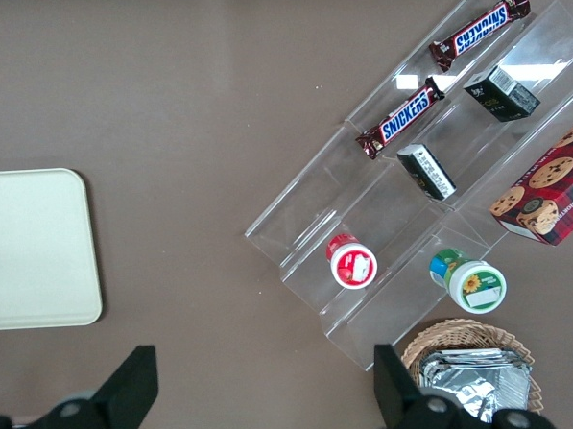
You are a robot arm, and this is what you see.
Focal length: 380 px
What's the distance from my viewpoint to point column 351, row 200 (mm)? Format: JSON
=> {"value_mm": 585}
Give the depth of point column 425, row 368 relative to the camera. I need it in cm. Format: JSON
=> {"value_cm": 58.2}
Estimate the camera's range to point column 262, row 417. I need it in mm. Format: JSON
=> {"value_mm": 651}
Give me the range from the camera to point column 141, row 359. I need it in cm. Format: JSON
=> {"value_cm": 12.7}
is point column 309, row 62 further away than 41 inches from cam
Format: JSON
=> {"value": false}
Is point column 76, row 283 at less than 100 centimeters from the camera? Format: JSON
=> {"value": true}
